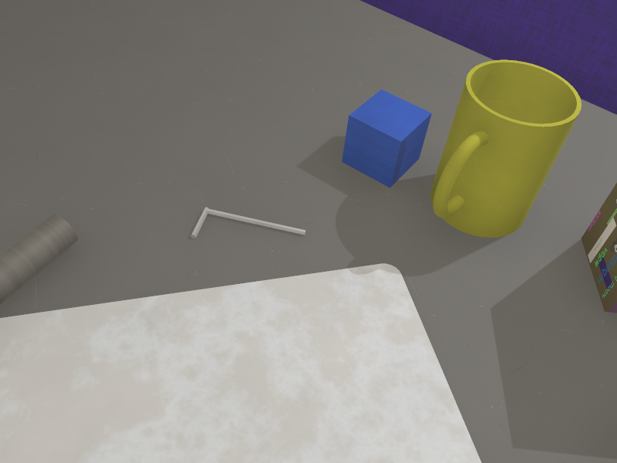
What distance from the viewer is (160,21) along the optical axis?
62.0 cm

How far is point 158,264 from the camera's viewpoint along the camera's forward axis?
40.1cm

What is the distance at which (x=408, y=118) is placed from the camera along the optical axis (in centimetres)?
45.5

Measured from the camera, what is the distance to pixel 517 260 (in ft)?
1.402

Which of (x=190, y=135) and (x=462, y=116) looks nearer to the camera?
(x=462, y=116)

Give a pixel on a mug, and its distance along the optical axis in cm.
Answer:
(502,146), 37.9 cm

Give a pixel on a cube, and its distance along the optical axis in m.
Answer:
[385, 137], 0.442 m

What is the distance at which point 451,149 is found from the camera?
417 mm

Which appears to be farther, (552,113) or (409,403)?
(552,113)

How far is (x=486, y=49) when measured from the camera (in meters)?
0.651

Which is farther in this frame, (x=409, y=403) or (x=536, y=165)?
(x=536, y=165)

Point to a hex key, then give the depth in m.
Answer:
[244,220], 0.431 m

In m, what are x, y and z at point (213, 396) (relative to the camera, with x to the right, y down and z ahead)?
(-0.056, 0.096, 0.337)

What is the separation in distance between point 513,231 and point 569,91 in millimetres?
110

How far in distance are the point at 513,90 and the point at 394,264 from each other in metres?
0.157

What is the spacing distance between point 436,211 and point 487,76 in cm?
10.7

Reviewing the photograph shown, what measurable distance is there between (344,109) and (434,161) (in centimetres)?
10.1

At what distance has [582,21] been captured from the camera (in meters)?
0.569

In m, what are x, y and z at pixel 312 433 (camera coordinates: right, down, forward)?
(0.002, 0.114, 0.327)

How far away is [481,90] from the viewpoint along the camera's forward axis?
42.6 centimetres
